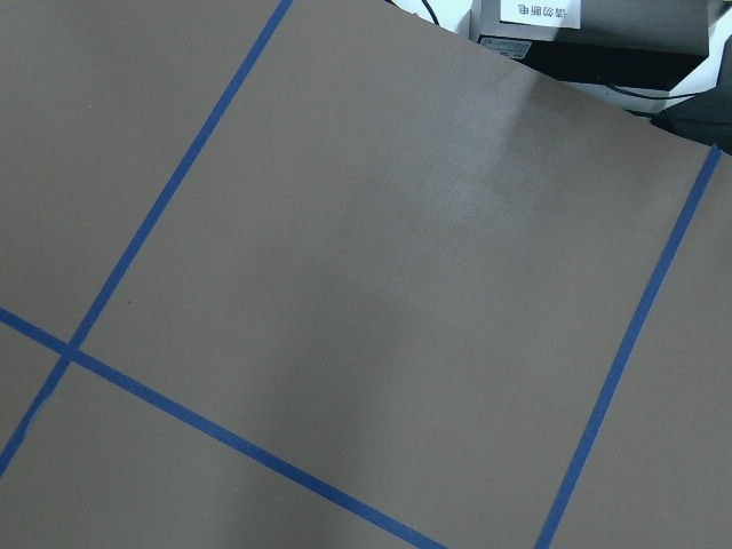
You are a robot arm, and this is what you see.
Estimate the distance between the camera and the surface at 395,128. (Unit: centimeters) Answer: 46.8 cm
Depth of the surface at 20,267 from the viewer? (Unit: centimeters) Answer: 44.1 cm
Looking at this photo, what's the depth of the surface at 446,157? (Unit: centimeters) Answer: 46.5 cm
Camera-to-surface at 447,374 range? (Unit: centimeters) Answer: 43.3 cm
Compute the depth of the surface at 121,98 in camera coordinates. (Unit: centimeters) Answer: 46.8 cm
